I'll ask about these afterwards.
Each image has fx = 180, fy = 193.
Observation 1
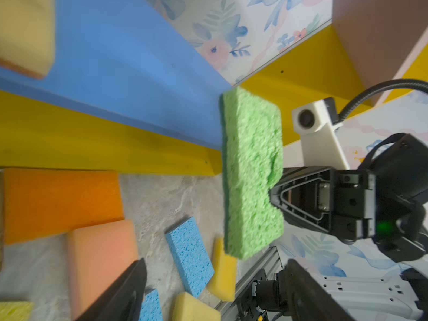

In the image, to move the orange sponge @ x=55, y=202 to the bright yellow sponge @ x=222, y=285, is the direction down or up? Down
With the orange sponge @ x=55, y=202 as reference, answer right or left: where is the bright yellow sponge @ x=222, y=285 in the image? Right
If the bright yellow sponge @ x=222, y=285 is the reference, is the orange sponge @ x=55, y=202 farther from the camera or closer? Closer
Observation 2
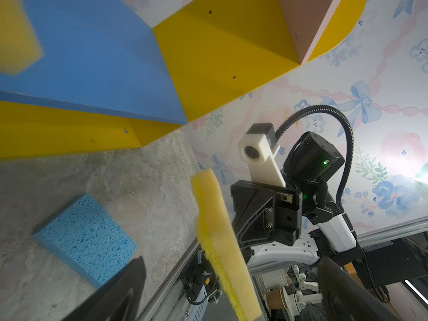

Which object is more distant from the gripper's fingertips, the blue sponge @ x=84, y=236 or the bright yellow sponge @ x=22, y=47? The blue sponge
